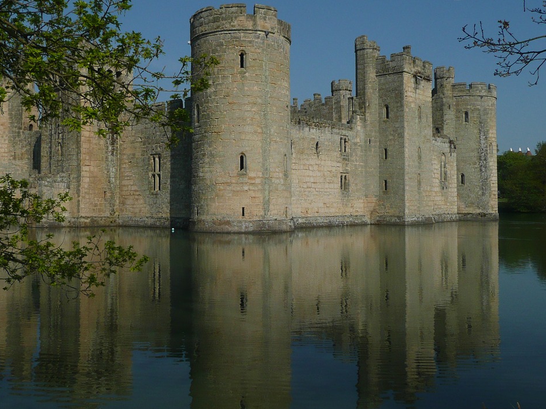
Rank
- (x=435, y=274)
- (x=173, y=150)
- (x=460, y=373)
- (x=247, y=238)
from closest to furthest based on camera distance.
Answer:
(x=460, y=373)
(x=435, y=274)
(x=247, y=238)
(x=173, y=150)

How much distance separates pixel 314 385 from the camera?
5847 millimetres

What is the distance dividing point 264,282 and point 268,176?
13508 mm

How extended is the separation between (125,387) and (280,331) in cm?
276

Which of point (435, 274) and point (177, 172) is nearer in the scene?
point (435, 274)

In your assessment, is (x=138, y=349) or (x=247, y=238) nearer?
(x=138, y=349)

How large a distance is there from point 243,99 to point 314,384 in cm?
1991

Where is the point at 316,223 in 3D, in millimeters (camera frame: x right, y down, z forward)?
(2192, 983, 31560)

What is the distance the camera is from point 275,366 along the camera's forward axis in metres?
6.44

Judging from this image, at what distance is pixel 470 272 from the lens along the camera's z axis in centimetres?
1440

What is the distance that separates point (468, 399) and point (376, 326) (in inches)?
111

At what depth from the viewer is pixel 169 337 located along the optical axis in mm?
7604

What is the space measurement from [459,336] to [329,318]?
178 centimetres

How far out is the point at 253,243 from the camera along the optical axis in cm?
2077

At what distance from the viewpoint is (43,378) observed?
19.3ft

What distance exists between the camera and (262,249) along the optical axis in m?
18.7

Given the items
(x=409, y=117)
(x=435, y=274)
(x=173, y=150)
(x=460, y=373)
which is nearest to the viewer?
(x=460, y=373)

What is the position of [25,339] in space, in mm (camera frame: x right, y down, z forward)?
(-3020, 1647, 7335)

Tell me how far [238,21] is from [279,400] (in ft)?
70.8

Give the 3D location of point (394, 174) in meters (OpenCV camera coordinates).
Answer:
(6.80, -1.72, 34.86)

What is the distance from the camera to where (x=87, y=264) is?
5.58 m

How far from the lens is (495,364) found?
661 cm

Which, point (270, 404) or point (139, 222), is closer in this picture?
point (270, 404)
